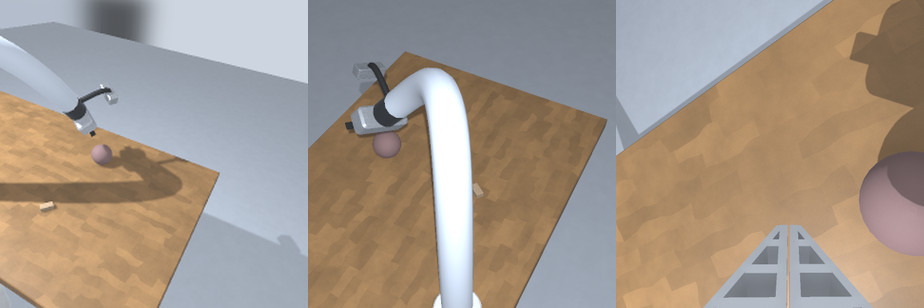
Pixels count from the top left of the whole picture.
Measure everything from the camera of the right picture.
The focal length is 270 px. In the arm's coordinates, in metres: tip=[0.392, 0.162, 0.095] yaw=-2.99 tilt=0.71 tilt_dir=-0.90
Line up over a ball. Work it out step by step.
Ball: at (915, 203)
Going straight down, the gripper lands at: (840, 201)
Error right in the image ≈ 0.055 m
Error up in the image ≈ 0.010 m
Image right, in the arm's axes = (cos(yaw), sin(yaw)) = (cos(-2.99), sin(-2.99)) = (-0.989, -0.151)
Image up, in the arm's axes = (-sin(yaw), cos(yaw)) = (0.151, -0.989)
Move = error right · image right + error up · image up = 0.055 · (-0.989, -0.151) + 0.010 · (0.151, -0.989) = (-0.053, -0.018) m
New position = tip + move = (0.392, 0.162) + (-0.053, -0.018) = (0.339, 0.144) m
Length of the move = √((-0.053)² + (-0.018)²) = 0.056 m
Lined up already (within 0.02 m)? 0.056 ≥ 0.02, so no
